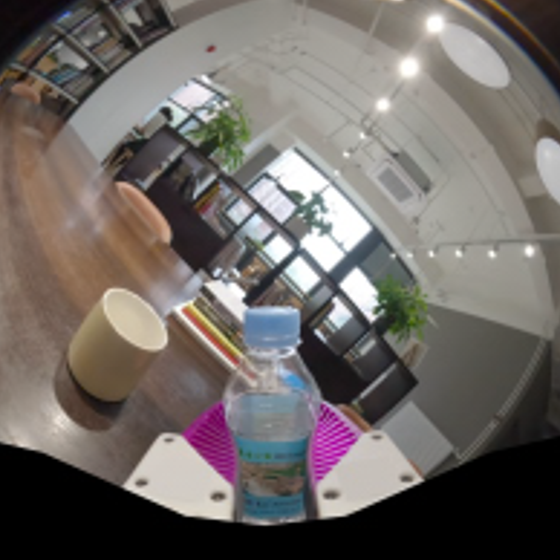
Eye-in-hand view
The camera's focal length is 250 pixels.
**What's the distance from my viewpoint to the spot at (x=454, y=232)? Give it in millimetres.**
approx. 4342 mm

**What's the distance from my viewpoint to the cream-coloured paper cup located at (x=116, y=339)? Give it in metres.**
approx. 0.174 m

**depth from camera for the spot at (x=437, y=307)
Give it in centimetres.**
approx. 516.2 cm

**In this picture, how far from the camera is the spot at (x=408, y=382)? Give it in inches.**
approx. 74.7 in

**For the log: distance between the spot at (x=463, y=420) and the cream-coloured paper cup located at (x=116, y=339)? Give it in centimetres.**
approx. 383.7 cm

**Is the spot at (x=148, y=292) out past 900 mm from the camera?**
no

